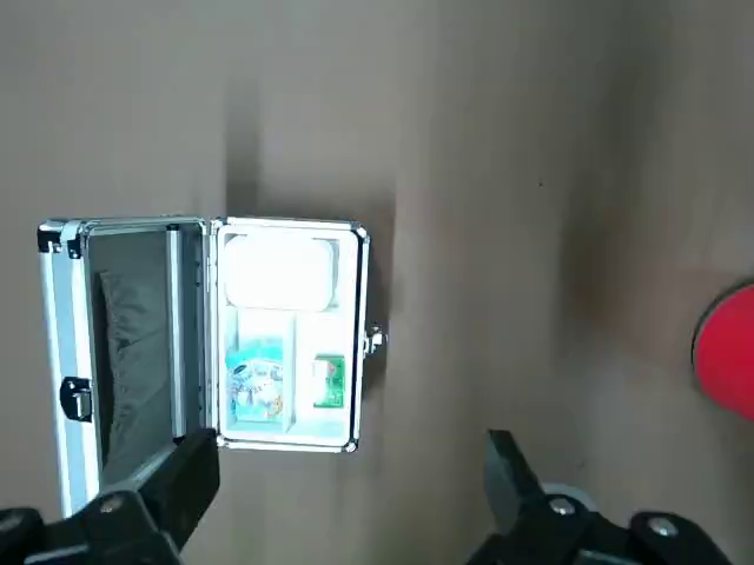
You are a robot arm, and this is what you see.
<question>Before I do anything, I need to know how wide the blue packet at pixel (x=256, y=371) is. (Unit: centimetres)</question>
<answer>5.9</answer>
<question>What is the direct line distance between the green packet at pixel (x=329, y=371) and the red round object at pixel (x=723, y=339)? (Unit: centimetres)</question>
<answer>49.7</answer>
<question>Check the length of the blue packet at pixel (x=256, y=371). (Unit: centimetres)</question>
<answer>9.6</answer>
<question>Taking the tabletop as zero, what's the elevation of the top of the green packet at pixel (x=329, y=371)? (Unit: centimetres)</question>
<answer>10.5</answer>
